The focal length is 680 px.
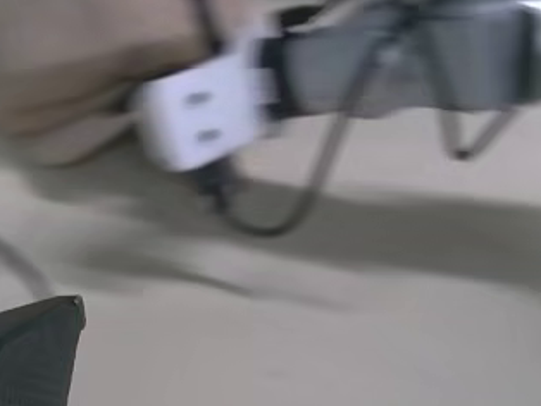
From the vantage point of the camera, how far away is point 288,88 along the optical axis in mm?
365

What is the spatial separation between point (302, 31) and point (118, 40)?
0.133 meters

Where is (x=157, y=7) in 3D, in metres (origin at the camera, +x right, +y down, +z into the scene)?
(-0.074, -0.127, 0.455)

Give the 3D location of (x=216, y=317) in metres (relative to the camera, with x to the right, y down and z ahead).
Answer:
(-0.029, 0.062, 0.365)

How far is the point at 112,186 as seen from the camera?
1.503 feet

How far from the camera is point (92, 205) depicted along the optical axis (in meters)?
0.444

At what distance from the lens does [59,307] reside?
0.091 meters

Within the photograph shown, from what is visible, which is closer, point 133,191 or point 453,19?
point 453,19

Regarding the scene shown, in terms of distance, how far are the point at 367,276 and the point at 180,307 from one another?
0.351 ft

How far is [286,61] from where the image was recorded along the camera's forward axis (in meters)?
0.363

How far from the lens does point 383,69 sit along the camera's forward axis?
13.66 inches

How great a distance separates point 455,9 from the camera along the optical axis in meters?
0.328

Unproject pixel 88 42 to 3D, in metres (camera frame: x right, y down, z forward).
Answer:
(-0.115, -0.101, 0.438)

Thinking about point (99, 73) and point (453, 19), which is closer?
point (453, 19)

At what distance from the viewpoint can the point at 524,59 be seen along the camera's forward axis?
0.325 m

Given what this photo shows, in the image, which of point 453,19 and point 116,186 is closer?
point 453,19

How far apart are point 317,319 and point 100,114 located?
0.204 metres

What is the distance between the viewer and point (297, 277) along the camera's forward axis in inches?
15.24

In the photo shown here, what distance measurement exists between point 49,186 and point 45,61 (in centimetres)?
8.3

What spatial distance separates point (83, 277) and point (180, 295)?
6.0cm

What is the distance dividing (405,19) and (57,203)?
0.815 ft
